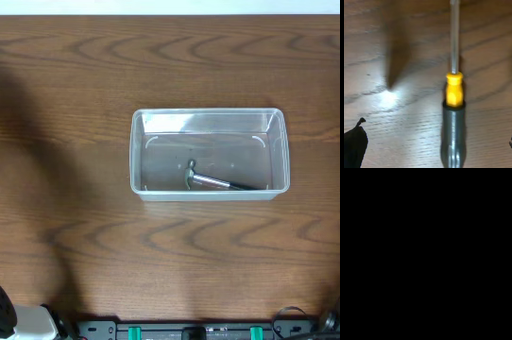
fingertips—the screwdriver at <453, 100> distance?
2.8 cm
